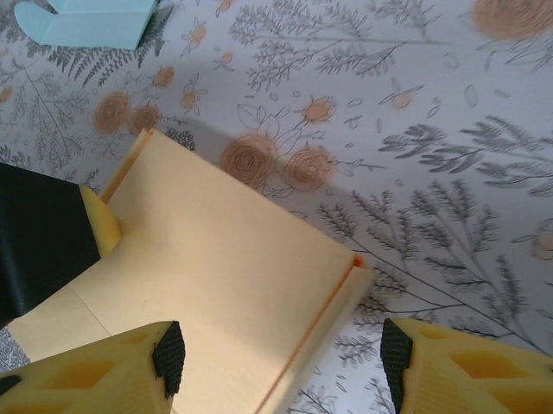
[request] How far do the arm's fingertips sit from the blue box near [95, 21]? Use a full sentence.
[reply] The blue box near [95, 21] is located 36.9 cm from the end effector's fingertips.
